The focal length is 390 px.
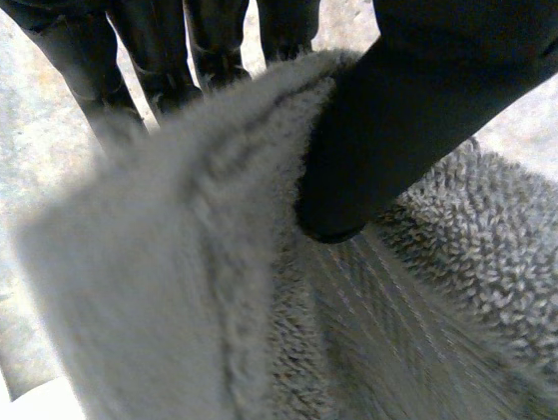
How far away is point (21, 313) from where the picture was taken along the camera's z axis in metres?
0.541

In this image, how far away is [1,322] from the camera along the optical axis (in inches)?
21.14

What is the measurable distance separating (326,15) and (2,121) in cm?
48.1

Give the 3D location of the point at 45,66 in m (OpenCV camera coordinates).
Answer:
(-0.317, -0.195, 0.529)

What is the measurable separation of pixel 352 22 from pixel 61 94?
432 millimetres

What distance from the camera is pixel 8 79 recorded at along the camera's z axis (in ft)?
1.714

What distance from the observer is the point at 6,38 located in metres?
0.518

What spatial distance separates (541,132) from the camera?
0.673m

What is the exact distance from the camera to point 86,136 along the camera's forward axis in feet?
1.786

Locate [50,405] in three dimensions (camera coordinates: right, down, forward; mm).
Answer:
(-288, 246, 478)

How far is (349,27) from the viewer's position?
1.957ft

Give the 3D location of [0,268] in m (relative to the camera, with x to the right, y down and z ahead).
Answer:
(-0.389, 0.082, 0.535)

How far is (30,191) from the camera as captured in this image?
0.535 metres

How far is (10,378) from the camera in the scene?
53.7cm
